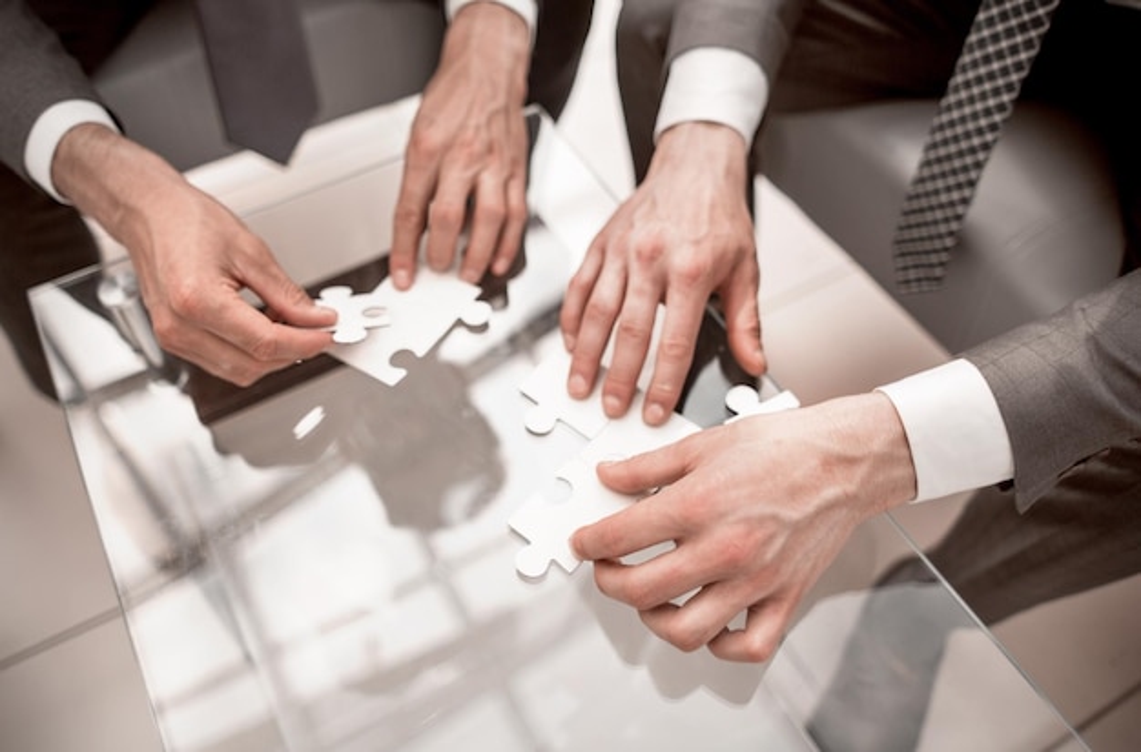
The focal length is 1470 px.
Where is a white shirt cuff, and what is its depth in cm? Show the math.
Position in the image: (952, 430)
Edge pixels: (928, 370), (976, 487)
Apparent span = sqrt((976 - 928)^2 + (487 - 370)^2) = 126 px
Actual span: about 6.3 cm
Depth = focal length * actual span / apparent span = 1470 * 6.3 / 126 = 73.5 cm
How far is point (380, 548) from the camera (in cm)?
78.7
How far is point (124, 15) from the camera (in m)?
1.01
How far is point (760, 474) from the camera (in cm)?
70.7
